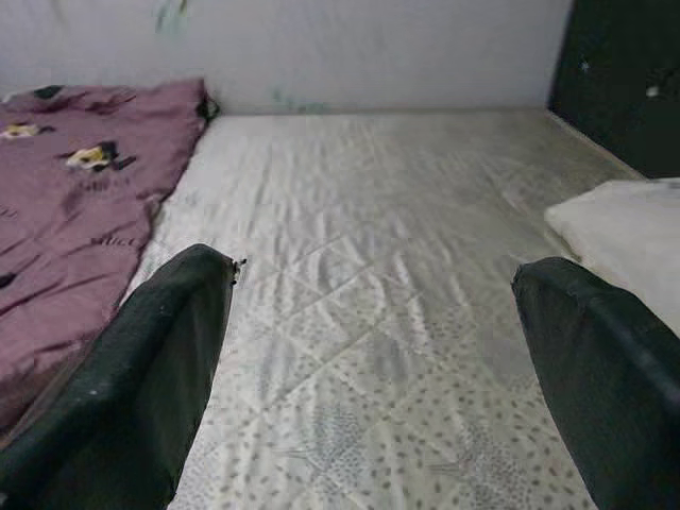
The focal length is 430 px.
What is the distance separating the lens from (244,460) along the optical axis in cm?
43.9

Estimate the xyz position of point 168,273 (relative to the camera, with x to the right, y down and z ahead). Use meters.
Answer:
(-0.032, 0.004, 0.078)

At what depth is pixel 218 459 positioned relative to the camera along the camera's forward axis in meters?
0.441

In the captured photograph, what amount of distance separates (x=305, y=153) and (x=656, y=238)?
766 mm

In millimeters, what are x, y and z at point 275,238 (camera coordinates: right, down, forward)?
(-122, -20, 774)

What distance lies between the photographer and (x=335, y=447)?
0.450 metres

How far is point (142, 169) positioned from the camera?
38.21 inches

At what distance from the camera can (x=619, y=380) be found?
0.067 m

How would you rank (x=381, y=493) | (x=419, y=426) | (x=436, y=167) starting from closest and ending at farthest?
(x=381, y=493)
(x=419, y=426)
(x=436, y=167)

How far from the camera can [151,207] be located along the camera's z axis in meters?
0.829

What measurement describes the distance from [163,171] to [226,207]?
21.7 cm

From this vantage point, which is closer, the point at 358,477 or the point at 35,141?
the point at 358,477

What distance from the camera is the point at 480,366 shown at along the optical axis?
0.538m

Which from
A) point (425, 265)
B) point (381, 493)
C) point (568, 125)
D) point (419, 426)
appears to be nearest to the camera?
point (381, 493)

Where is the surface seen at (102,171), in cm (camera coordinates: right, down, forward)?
(-55.2, -17.9, 97.4)

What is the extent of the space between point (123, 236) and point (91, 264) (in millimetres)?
79

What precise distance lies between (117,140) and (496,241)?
96.0cm

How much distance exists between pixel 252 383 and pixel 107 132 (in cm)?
94.9

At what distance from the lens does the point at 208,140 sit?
116.4 centimetres

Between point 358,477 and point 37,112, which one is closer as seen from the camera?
point 358,477

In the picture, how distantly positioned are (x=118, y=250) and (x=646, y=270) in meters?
0.794

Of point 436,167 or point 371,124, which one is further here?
point 371,124

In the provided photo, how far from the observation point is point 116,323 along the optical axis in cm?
6.5
